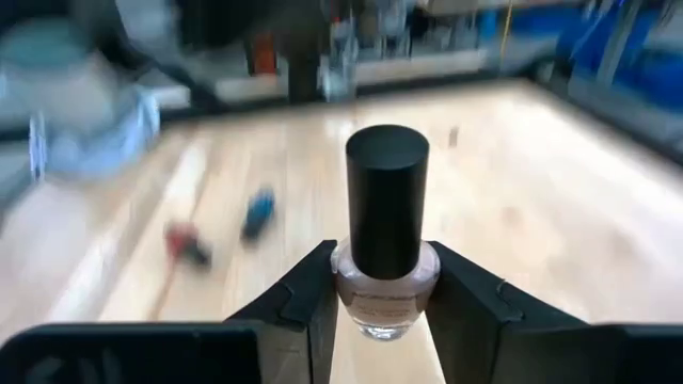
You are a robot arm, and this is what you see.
What's the range from the camera to pixel <78, 89>, in centimetres?

38.3 cm

Check: pixel <80, 321> nearer than 60 cm to camera?

yes

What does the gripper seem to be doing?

It seems to be picking up or moving a small bottle of nail polish above a wooden surface.

which one is more distant pixel <63, 109> or the pale pink nail polish bottle at <385, 288>

pixel <63, 109>

Can you see whether the black cap at <386, 197> or pixel <392, 365> is farther from the camera?

pixel <392, 365>

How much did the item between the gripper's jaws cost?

I can't tell its price from the photo.

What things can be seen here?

There is a nail polish bottle, a black gripper, a pale wooden surface, a small blue and dark object, a small red and dark object, and blurry clutter in the background.

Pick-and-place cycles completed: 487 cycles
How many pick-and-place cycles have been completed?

487 cycles have been completed.

